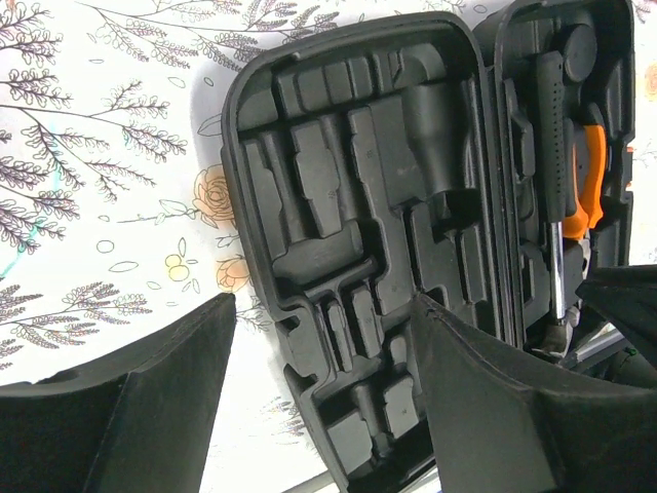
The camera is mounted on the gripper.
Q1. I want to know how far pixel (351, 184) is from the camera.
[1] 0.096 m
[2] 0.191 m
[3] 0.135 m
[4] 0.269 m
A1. [2]

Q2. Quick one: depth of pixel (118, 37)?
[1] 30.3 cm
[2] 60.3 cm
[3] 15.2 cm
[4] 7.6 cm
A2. [3]

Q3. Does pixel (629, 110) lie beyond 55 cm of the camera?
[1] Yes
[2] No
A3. [2]

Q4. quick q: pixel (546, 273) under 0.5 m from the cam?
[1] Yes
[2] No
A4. [1]

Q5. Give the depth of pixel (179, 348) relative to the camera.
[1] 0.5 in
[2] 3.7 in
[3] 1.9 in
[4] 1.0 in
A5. [2]

